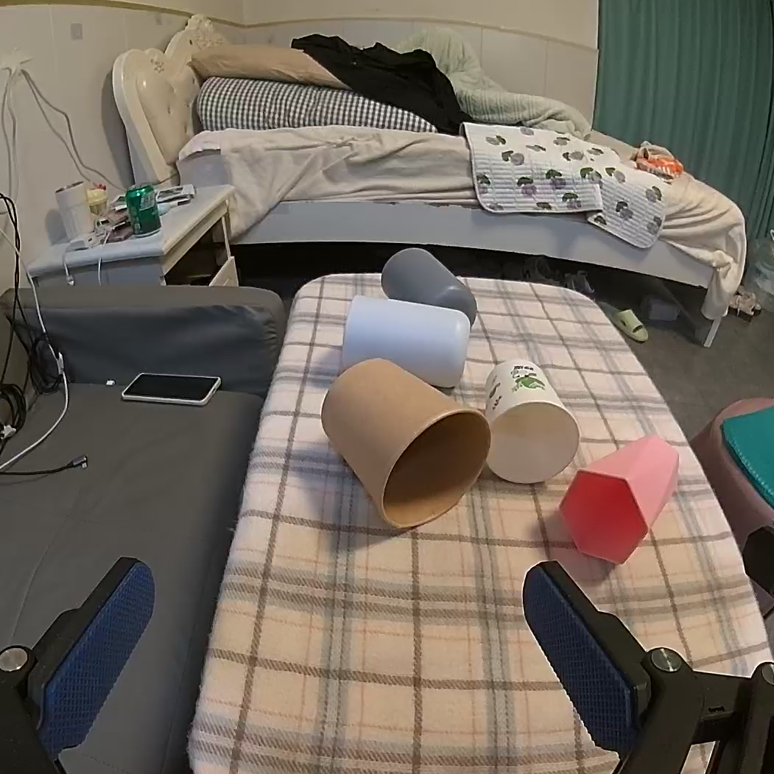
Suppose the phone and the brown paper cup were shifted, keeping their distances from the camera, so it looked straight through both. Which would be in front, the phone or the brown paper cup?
The brown paper cup.
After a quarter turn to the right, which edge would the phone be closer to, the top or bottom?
Top.
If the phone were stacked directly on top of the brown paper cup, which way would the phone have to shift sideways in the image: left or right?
Right.
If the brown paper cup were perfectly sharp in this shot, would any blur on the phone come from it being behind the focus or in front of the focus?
Behind the focus.
